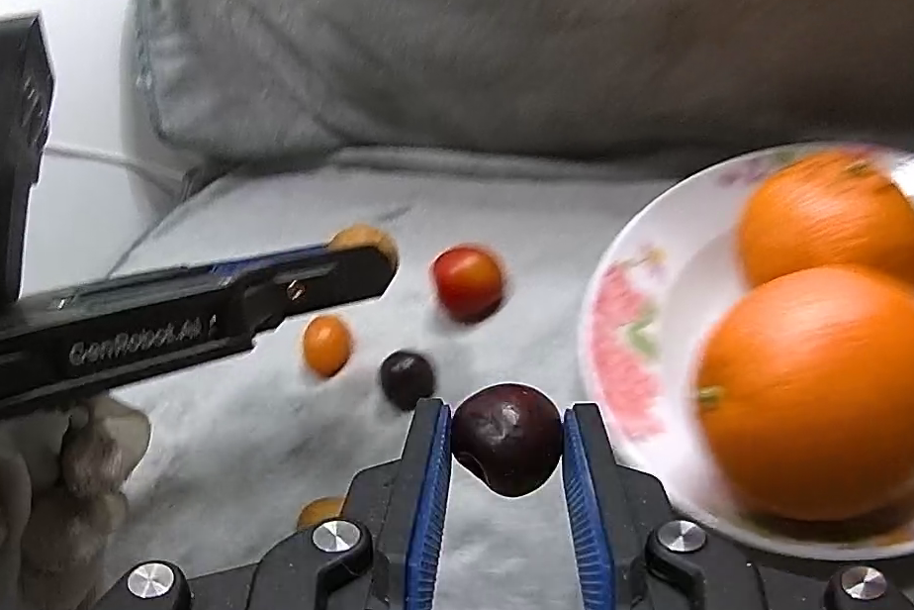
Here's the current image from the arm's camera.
Q1. False or true: from the camera, it is false that the smaller orange seen at (327, 340) is left of the dark purple fruit seen at (508, 425)?
A1. False

Q2. Would a robot that believes the dark purple fruit seen at (508, 425) is further left than the smaller orange seen at (327, 340) in this view be mistaken?
A2. Yes

Q3. If the dark purple fruit seen at (508, 425) and the smaller orange seen at (327, 340) swapped places, would the dark purple fruit seen at (508, 425) end up closer to the camera than it is now?
A3. No

Q4. If a marble started at the flowered plate seen at (669, 277) and rolled straight toward the left edge of the photo, would it cross the photo's centre line?
A4. Yes

Q5. If the image were cropped to keep only x < width / 2, would the part of the flowered plate seen at (669, 277) be cut out?
A5. Yes

